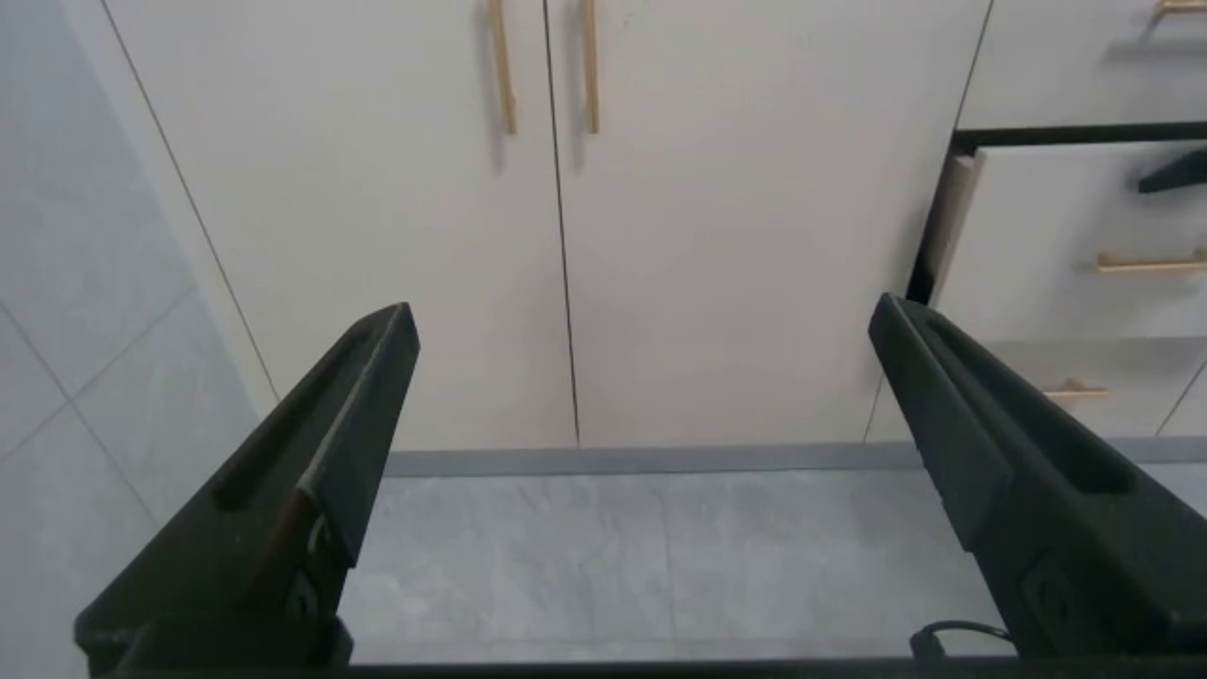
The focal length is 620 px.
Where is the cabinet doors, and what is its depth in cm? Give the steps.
Position in the image: (547, 208)
Opposite edges: (204, 233), (556, 207)
Span in the image = sqrt((556 - 204)^2 + (233 - 207)^2) = 353 px
Real span ≈ 39.3 cm
Depth = focal length * real span / span in the image = 620 * 39.3 / 353 = 69.0 cm
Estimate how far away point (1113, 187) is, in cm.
68.8
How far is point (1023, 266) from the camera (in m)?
0.75
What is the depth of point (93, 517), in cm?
56.5
